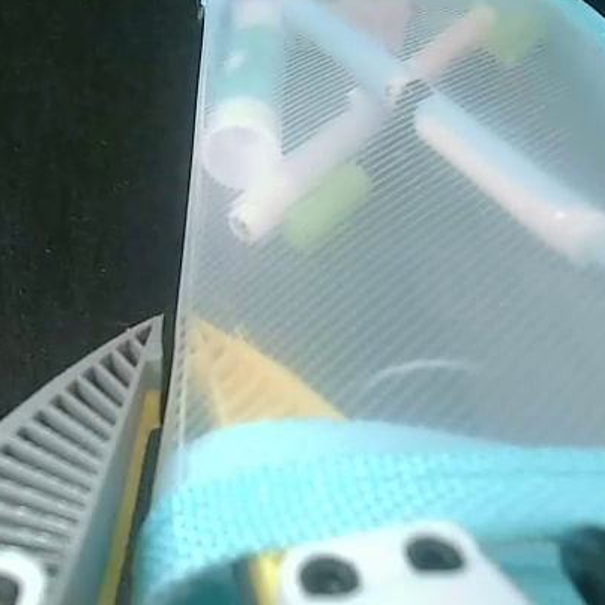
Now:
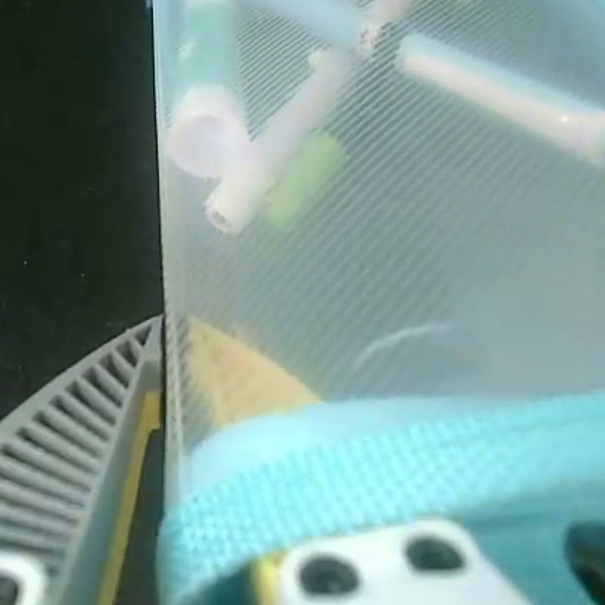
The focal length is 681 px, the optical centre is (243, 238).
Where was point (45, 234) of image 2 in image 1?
[71, 226]
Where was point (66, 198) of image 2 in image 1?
[97, 193]
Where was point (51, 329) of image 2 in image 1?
[65, 320]
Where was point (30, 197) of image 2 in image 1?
[62, 187]
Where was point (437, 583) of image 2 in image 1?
on the gripper
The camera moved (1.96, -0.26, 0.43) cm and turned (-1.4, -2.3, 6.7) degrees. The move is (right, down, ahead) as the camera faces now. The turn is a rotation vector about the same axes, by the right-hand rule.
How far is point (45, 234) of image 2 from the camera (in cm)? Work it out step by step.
Match in image 1: (71, 226)
Lens distortion: small
With the camera's turn undone = (71, 226) rotated by (1.4, 2.3, -6.7) degrees = (98, 228)
Disparity in x = 98 - 45 = 53 px
Pixels from centre = 98 - 243 = -145 px
Depth = (focal length · move right - pixels from centre · move ahead) / disparity = (681 · 1.96 - (-145) · 0.43) / 53 = (1334.76 - (-62.35)) / 53 = 1397.11 / 53 = 26.4 cm
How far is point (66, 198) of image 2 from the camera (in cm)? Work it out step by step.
Match in image 1: (97, 193)
Lens distortion: small
With the camera's turn undone = (97, 193) rotated by (1.4, 2.3, -6.7) degrees = (120, 192)
Disparity in x = 120 - 66 = 54 px
Pixels from centre = 120 - 243 = -123 px
Depth = (focal length · move right - pixels from centre · move ahead) / disparity = (681 · 1.96 - (-123) · 0.43) / 54 = (1334.76 - (-52.89)) / 54 = 1387.65 / 54 = 25.7 cm
